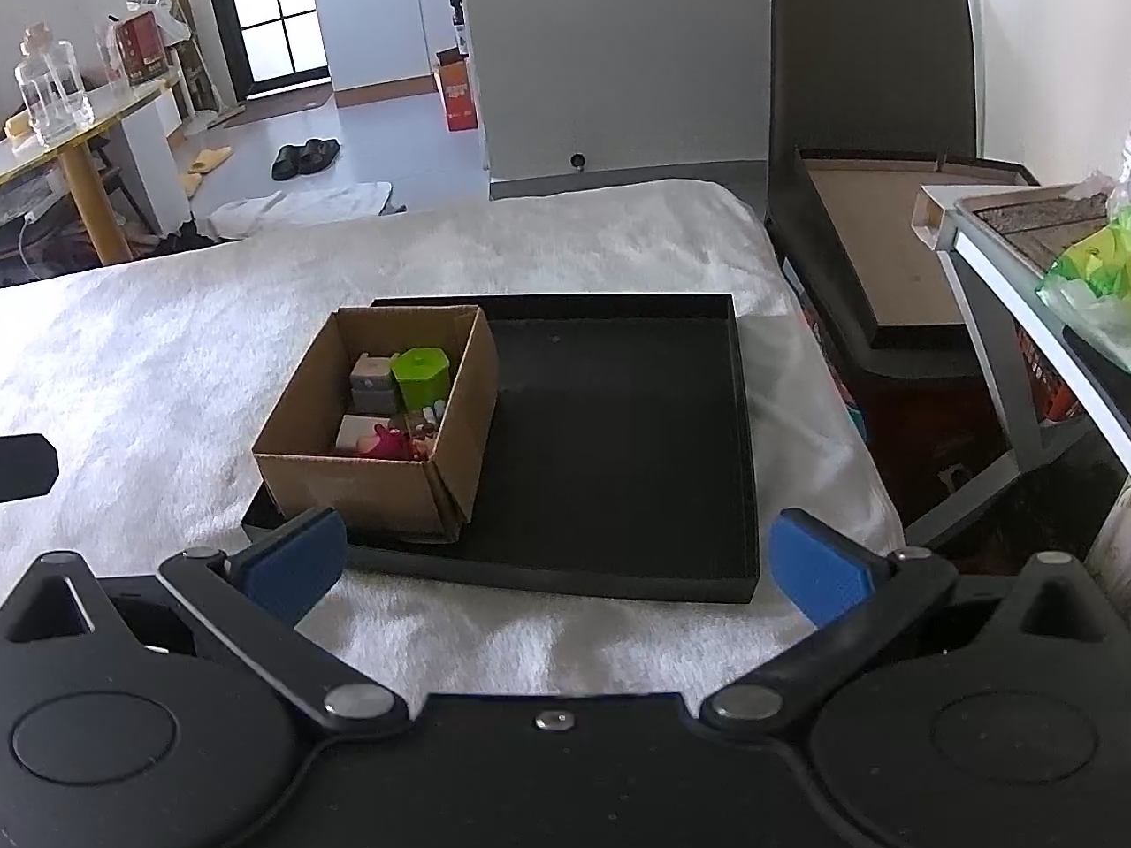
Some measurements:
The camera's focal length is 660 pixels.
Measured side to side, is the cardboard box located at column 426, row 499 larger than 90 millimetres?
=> Yes
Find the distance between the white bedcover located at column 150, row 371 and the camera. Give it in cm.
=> Roughly 70.0 centimetres
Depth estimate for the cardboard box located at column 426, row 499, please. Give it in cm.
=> Roughly 43.6 centimetres
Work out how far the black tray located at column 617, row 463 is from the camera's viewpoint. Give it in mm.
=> Roughly 539 millimetres
